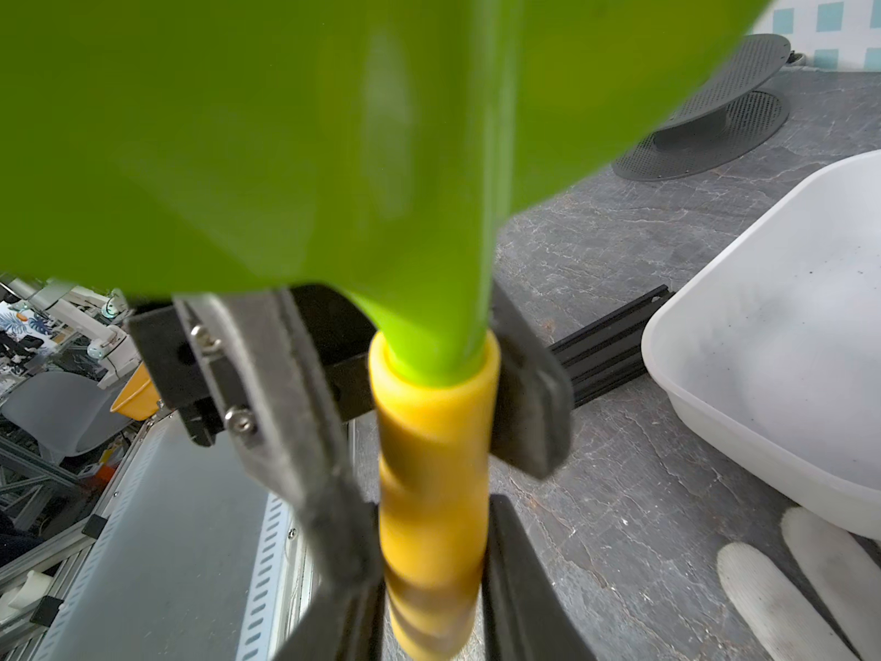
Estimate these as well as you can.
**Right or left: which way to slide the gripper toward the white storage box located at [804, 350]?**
Right for the white storage box located at [804, 350].

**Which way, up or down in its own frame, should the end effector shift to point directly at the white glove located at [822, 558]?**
In the gripper's frame, pointing straight at the white glove located at [822, 558] requires the gripper to move down.

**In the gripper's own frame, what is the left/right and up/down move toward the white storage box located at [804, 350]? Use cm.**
You'd move 26.7 cm to the right and 4.9 cm down.

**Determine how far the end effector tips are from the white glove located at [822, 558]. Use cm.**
It's 23.5 cm.

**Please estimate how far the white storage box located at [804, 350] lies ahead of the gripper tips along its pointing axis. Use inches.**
The white storage box located at [804, 350]: 6.6 in.

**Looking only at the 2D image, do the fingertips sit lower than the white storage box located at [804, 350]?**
Yes.

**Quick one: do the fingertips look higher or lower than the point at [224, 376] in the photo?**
The fingertips are lower in the photo.

